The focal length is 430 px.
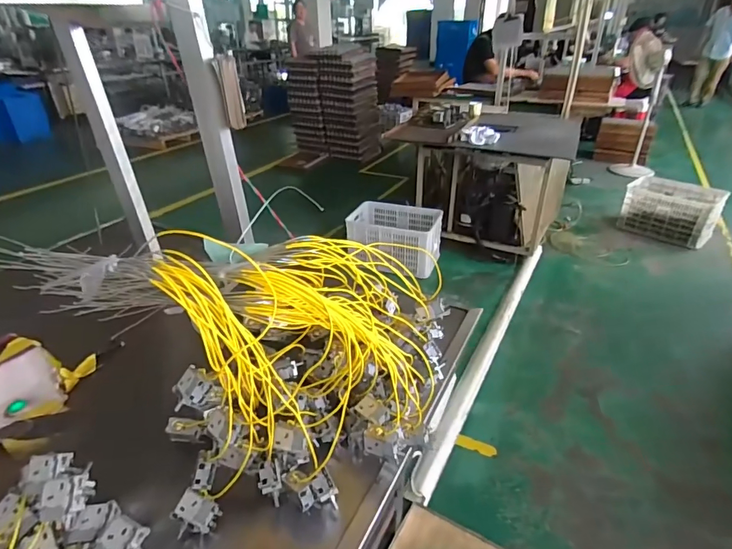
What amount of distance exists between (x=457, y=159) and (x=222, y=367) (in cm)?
211.8

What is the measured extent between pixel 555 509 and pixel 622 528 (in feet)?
0.587

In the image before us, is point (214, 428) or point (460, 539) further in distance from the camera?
point (460, 539)

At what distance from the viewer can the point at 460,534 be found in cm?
122.5

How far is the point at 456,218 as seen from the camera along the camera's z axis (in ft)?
8.230

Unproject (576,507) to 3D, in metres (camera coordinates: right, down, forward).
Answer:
(0.643, 0.713, 1.321)

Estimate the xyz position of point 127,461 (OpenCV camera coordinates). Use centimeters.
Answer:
(-33.1, 26.1, 60.1)

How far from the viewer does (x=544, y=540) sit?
3.952ft

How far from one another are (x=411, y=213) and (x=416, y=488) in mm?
1595

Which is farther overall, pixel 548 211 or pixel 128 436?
pixel 548 211

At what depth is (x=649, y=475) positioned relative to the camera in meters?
1.259

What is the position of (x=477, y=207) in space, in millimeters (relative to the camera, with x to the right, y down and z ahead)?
(641, -384, 2484)

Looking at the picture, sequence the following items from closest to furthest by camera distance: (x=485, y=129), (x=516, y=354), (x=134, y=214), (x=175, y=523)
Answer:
(x=175, y=523), (x=134, y=214), (x=516, y=354), (x=485, y=129)

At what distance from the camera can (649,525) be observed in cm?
121.5

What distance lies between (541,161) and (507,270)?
0.591 m

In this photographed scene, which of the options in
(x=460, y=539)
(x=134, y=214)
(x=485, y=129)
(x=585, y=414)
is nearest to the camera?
(x=134, y=214)

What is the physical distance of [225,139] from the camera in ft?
2.494

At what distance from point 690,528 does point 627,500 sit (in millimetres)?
151

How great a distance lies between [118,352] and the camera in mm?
860

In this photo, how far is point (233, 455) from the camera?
57.2 cm

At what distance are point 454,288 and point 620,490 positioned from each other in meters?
1.124

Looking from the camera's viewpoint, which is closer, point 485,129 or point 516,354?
point 516,354

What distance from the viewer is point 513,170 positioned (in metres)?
2.359
